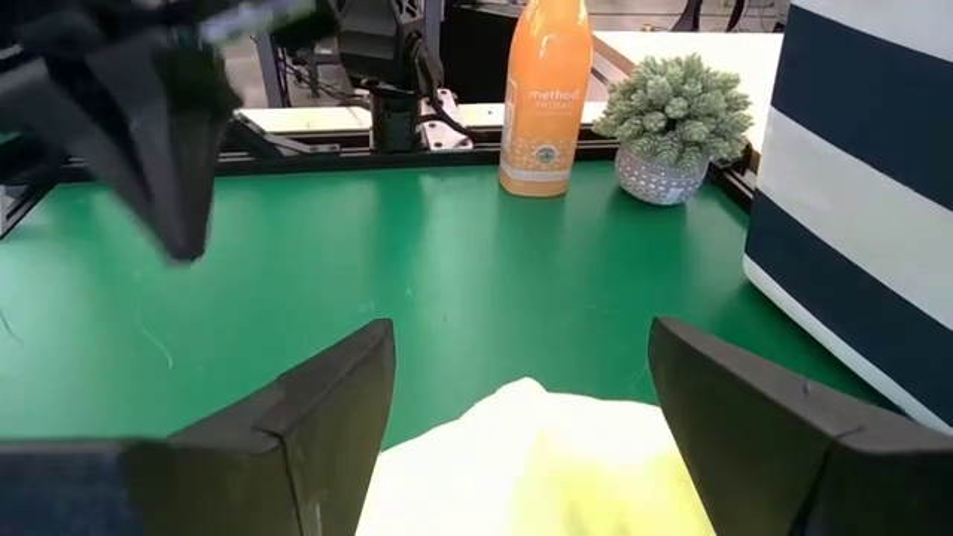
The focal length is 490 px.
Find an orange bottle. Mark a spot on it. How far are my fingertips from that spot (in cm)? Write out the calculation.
Where the fingertips would meet: pixel (520, 347), depth ≈ 10.9 cm
Orange bottle: pixel (551, 49), depth ≈ 42.9 cm
Forward = object depth − fingertip depth = 42.9 − 10.9 = 32.0 cm
Right of the fingertips ≈ 5.9 cm
Down from the fingertips ≈ -21.0 cm
Total distance = √(forward² + right² + down²) = √(32.0² + 5.9² + (-21.0)²) = 38.7 cm
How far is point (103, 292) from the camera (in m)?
0.378
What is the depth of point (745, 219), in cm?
50.4
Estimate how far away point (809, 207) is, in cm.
32.2
